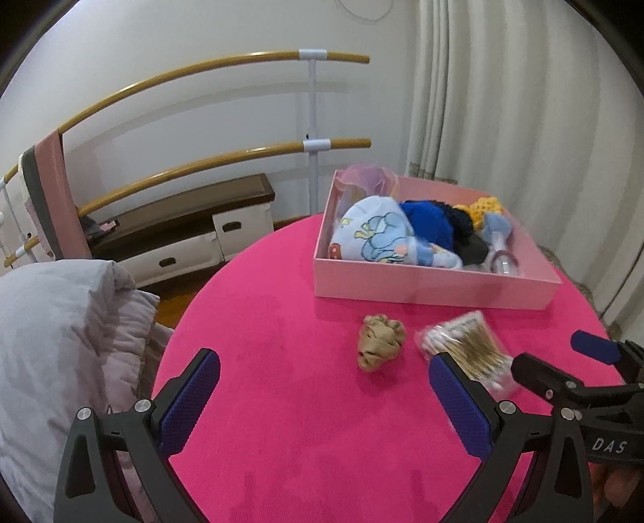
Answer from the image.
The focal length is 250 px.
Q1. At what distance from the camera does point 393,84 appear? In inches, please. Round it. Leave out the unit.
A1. 46

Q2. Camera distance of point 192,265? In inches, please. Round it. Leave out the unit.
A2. 47

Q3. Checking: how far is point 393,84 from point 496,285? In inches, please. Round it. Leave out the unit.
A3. 61

